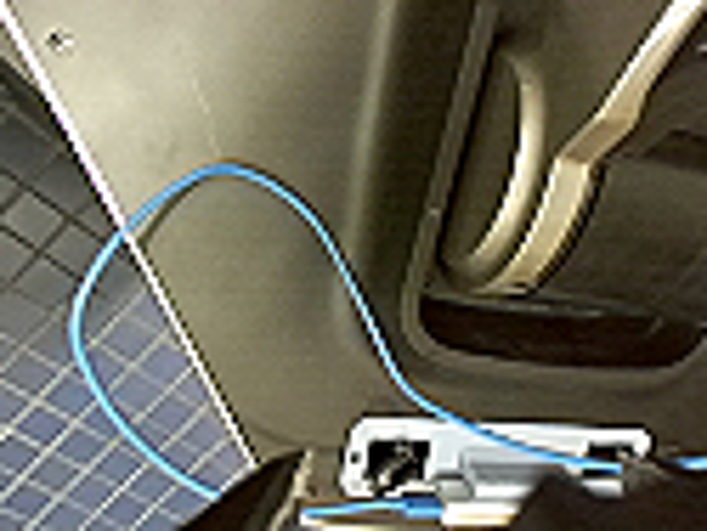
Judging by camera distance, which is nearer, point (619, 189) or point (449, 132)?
point (619, 189)

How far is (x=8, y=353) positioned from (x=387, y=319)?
524 millimetres

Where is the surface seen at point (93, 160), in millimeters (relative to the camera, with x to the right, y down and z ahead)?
(-120, -48, 241)

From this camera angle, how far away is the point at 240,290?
27.1 centimetres

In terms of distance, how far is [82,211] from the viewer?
0.56 metres

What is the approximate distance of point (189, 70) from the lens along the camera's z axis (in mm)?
244

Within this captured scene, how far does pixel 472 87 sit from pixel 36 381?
61.7cm

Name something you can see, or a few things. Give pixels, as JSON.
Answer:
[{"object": "blue cable", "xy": [223, 172]}]

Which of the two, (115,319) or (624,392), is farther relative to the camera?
(115,319)

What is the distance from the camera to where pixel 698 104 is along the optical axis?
158 millimetres

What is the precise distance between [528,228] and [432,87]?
88 mm

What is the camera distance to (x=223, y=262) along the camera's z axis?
0.27 m

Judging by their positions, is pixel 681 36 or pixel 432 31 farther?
pixel 432 31

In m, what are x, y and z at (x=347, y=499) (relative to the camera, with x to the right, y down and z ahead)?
(-0.003, 0.146, 0.311)

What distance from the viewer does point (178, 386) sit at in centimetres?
65.0

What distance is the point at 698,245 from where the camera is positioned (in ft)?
0.69

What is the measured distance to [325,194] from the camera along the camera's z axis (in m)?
0.27

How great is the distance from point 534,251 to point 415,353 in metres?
0.11
